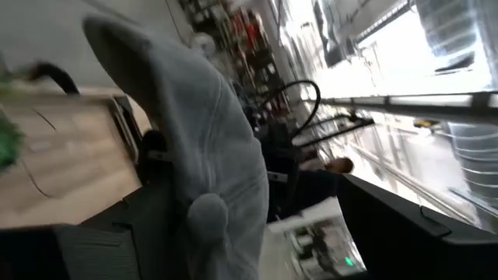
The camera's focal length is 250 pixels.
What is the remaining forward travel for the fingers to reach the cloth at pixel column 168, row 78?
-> 0.3 inches
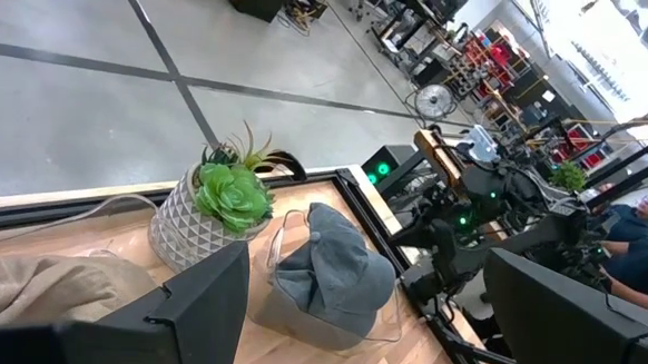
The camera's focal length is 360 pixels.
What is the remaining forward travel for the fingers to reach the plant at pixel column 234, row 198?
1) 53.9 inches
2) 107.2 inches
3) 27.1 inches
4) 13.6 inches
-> 4
